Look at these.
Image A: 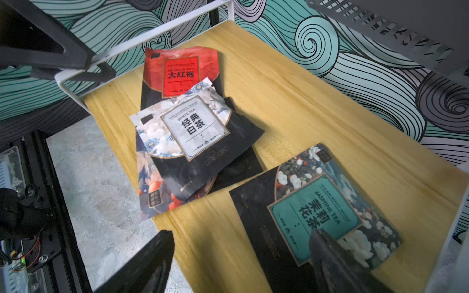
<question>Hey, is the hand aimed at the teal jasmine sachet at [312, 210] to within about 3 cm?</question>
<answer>No</answer>
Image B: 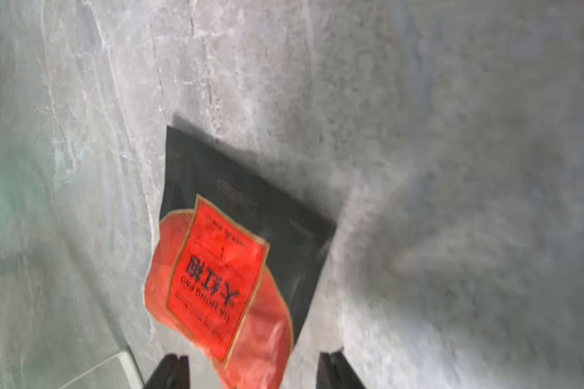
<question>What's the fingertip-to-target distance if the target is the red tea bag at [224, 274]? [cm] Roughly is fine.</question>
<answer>4 cm</answer>
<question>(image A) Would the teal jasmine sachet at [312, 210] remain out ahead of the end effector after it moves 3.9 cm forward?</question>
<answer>No</answer>
